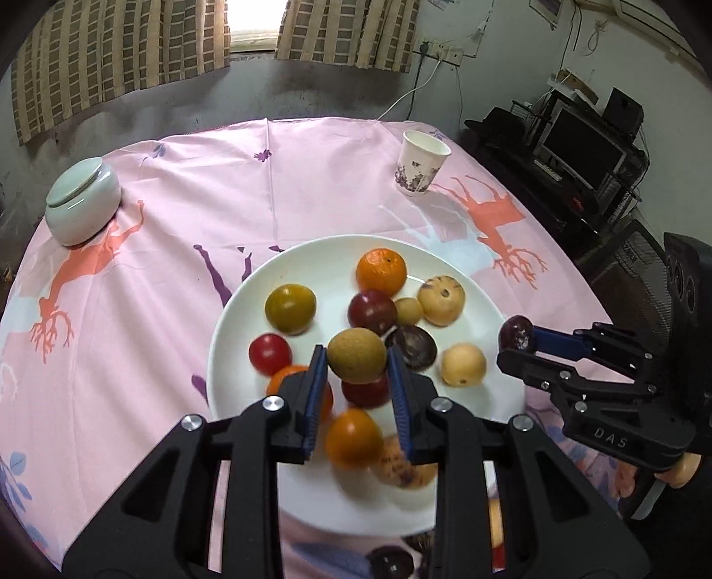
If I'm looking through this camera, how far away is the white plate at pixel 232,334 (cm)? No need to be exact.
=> Close to 19 cm.
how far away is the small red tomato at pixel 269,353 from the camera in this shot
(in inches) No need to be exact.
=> Depth: 7 in.
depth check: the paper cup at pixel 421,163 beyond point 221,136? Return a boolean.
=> false
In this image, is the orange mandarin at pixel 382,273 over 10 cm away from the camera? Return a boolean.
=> true
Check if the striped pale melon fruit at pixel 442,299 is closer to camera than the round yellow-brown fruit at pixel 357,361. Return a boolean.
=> false
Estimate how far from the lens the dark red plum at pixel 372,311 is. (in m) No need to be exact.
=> The dark red plum at pixel 372,311 sits about 0.21 m away.
